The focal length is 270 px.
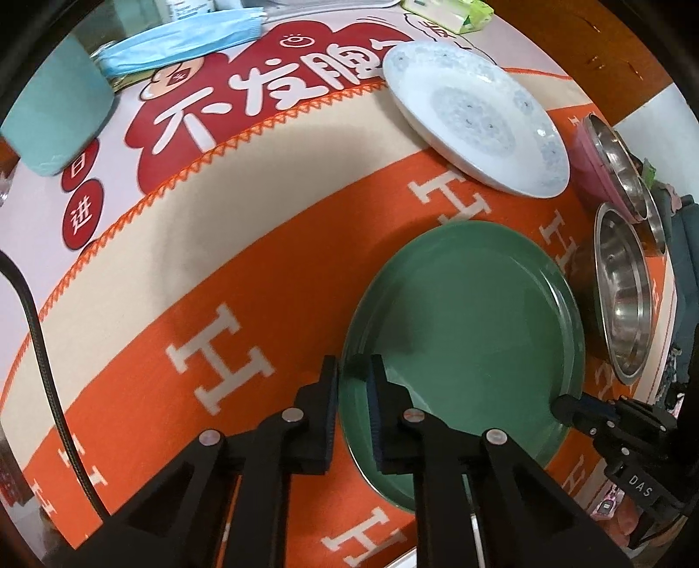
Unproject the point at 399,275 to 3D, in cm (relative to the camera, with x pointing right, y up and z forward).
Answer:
(2.7, 1.1, 13.7)

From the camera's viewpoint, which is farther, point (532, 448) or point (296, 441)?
point (532, 448)

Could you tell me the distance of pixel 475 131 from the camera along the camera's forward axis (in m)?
0.169

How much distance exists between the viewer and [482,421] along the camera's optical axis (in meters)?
0.137

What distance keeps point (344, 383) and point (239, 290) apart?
0.238 feet

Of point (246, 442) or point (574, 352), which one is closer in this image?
point (246, 442)

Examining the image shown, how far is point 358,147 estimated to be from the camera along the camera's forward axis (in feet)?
0.515

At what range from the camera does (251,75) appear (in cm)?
15.8

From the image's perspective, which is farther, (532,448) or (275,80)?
(275,80)

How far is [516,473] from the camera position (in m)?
0.051

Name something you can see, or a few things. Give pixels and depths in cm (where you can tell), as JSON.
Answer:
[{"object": "blue face mask", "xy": [183, 44]}, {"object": "red-and-white printed mat", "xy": [245, 101], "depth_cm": 15.3}, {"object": "teal cup", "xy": [57, 117]}, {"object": "green plate", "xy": [475, 331], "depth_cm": 14.3}, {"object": "white patterned plate", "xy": [475, 117], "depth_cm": 17.3}, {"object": "orange cloth", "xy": [271, 279], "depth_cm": 13.8}]

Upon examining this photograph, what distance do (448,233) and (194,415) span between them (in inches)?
6.83

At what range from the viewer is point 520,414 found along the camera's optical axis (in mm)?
141

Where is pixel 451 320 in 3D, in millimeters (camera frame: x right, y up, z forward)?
(58, -13, 142)

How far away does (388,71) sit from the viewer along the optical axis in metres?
0.140

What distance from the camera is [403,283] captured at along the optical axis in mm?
138

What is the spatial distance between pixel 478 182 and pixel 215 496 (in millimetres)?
222

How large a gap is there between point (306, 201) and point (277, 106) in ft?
0.292
